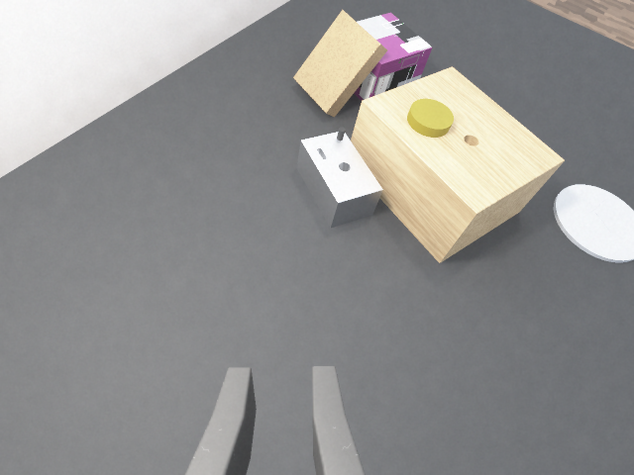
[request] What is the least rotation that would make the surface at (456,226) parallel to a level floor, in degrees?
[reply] Roughly 90°.
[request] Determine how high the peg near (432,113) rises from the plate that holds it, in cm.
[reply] Roughly 0.9 centimeters.
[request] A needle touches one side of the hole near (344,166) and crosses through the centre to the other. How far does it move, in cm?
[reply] Roughly 1.0 centimeters.
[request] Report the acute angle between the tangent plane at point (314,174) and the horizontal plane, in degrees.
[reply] Roughly 89°.
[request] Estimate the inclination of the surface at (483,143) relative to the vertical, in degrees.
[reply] Roughly 89°.
